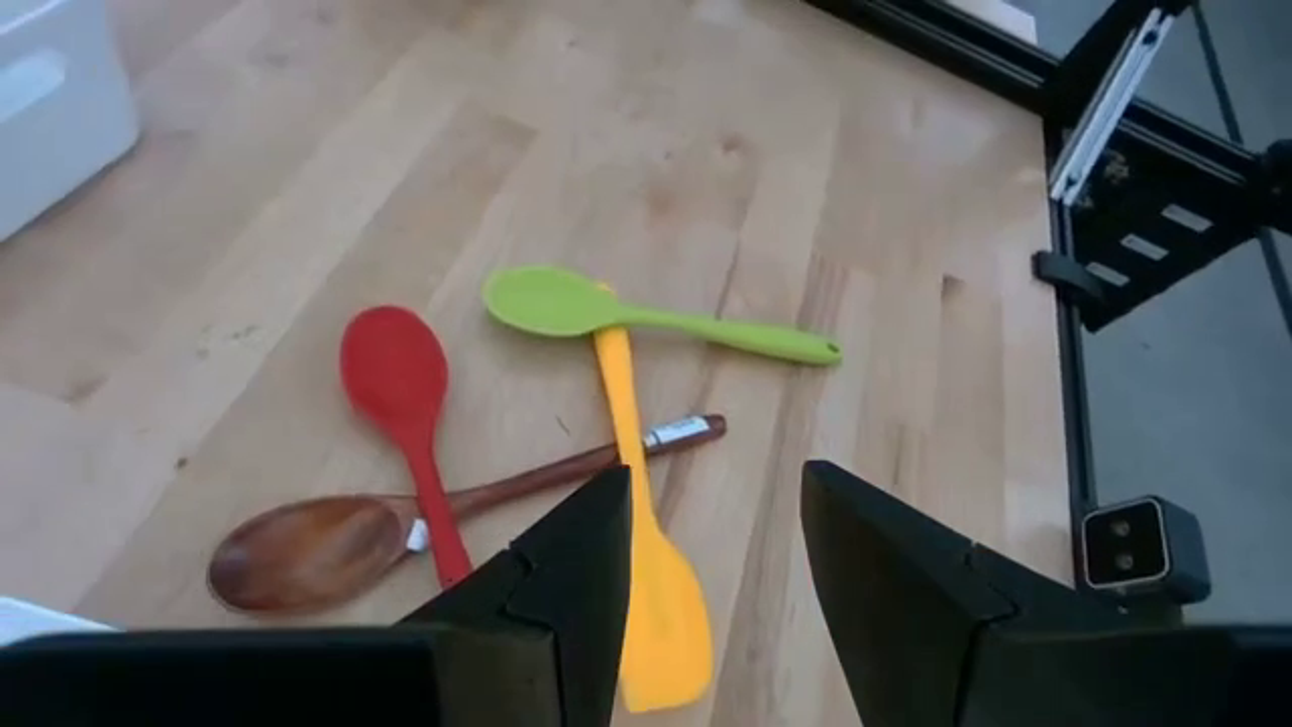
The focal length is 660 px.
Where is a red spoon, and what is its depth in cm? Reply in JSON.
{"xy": [392, 354], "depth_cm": 28.3}
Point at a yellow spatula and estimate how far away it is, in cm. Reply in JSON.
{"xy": [667, 665], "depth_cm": 24.1}
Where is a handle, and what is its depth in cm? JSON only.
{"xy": [778, 342], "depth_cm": 35.0}
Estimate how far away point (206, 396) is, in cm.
26.8
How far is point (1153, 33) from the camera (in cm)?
49.5
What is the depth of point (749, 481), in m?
0.318
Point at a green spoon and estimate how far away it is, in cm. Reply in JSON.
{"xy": [540, 299], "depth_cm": 31.5}
